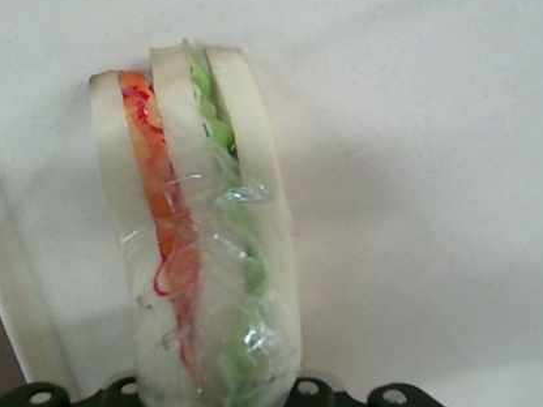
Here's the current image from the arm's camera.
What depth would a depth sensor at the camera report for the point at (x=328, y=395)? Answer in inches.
4.5 inches
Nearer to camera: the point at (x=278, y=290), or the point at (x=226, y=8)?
the point at (x=278, y=290)
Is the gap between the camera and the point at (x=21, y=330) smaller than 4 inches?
no
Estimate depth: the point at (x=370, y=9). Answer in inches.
6.2 inches
